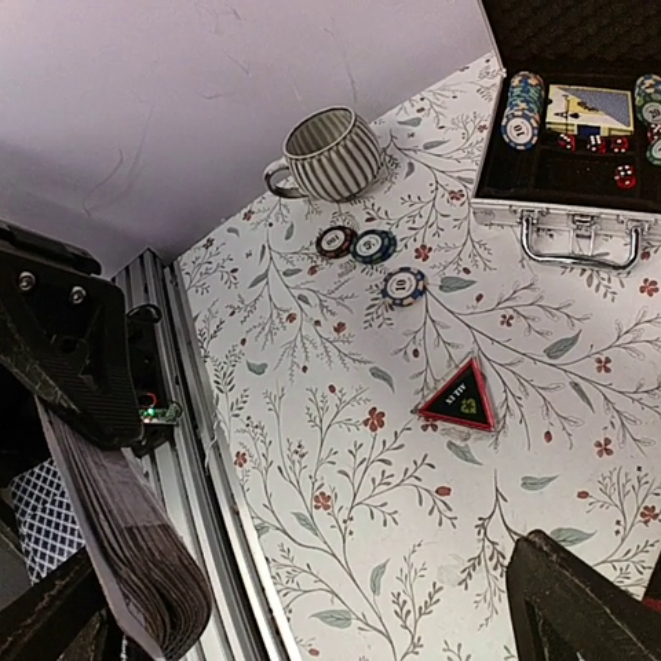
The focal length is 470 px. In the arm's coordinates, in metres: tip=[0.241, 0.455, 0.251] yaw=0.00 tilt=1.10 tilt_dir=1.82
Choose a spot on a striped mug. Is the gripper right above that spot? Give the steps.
Striped mug: pixel (329, 152)
Going straight down, the gripper lands at: (475, 583)
Error right in the image: about -0.051 m
Error up in the image: about 0.385 m
Image right, in the arm's axes = (cos(yaw), sin(yaw)) = (cos(0.00), sin(0.00)) = (1.000, 0.000)
Image up, in the arm's axes = (-sin(yaw), cos(yaw)) = (0.000, 1.000)
Move = error right * image right + error up * image up = -0.051 * (1.000, 0.000) + 0.385 * (0.000, 1.000) = (-0.051, 0.385) m
Goal = tip + move = (0.241, 0.455) + (-0.051, 0.385) = (0.190, 0.840) m
Distance to move = sqrt((-0.051)^2 + 0.385^2) = 0.388 m
Lined up (within 0.02 m)? 0.388 >= 0.02, so no
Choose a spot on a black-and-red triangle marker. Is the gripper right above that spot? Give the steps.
Black-and-red triangle marker: pixel (460, 400)
Going straight down, the gripper lands at: (475, 583)
Error right in the image: about 0.009 m, after correcting for the viewing angle (in raw pixels, the point is left of the landing spot)
Error up in the image: about 0.135 m
Image right, in the arm's axes = (cos(yaw), sin(yaw)) = (cos(0.00), sin(0.00)) = (1.000, 0.000)
Image up, in the arm's axes = (-sin(yaw), cos(yaw)) = (0.000, 1.000)
Move = error right * image right + error up * image up = 0.009 * (1.000, 0.000) + 0.135 * (0.000, 1.000) = (0.009, 0.135) m
Goal = tip + move = (0.241, 0.455) + (0.009, 0.135) = (0.250, 0.590) m
Distance to move = sqrt(0.009^2 + 0.135^2) = 0.135 m
Lined up (within 0.02 m)? 0.135 >= 0.02, so no
